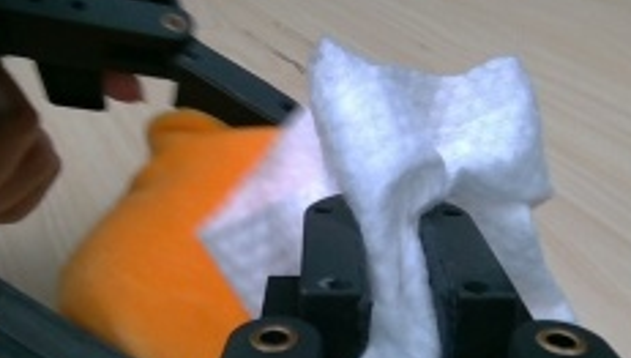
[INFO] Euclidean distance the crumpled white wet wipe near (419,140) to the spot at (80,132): 31.4 centimetres
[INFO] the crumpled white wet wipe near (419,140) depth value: 10.2 centimetres
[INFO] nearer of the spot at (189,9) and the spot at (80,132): the spot at (80,132)
